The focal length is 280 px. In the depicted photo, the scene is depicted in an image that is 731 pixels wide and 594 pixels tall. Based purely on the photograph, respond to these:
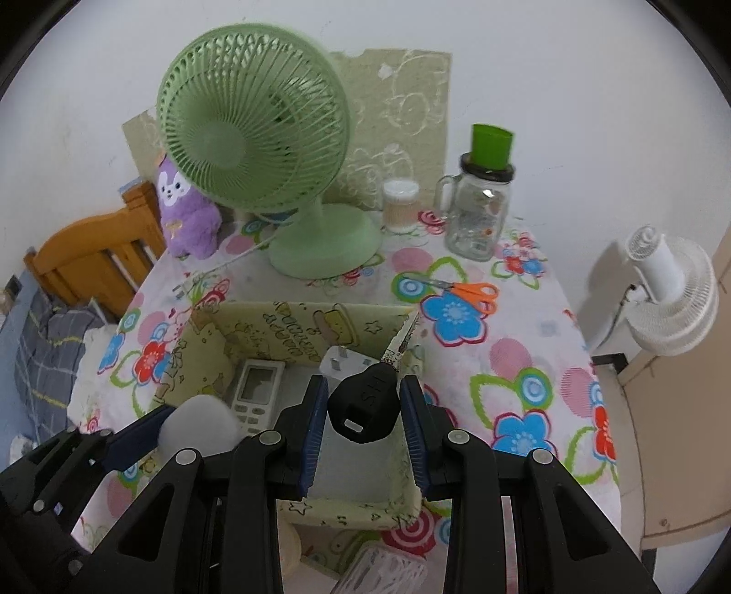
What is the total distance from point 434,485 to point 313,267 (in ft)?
1.129

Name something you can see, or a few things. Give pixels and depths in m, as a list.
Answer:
- black key (366, 404): 0.114 m
- remote (255, 393): 0.247 m

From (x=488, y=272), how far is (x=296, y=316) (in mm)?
275

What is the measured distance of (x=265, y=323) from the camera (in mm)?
232

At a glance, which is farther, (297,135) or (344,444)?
(344,444)

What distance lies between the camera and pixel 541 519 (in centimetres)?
4.3

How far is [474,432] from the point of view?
0.235m

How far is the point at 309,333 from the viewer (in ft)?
0.776

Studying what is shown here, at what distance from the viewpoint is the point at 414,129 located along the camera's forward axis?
366 millimetres

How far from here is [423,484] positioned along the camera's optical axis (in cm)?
6.9

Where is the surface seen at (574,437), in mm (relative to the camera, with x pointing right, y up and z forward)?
(221, -130, 212)

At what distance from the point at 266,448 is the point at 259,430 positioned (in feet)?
0.568

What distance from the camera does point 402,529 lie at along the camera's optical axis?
185 millimetres

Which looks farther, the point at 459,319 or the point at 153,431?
the point at 459,319

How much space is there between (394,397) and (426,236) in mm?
349

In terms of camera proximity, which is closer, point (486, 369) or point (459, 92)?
point (486, 369)

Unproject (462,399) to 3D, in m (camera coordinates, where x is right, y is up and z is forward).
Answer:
(0.098, -0.085, 0.258)

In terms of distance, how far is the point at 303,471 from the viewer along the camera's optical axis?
0.070m
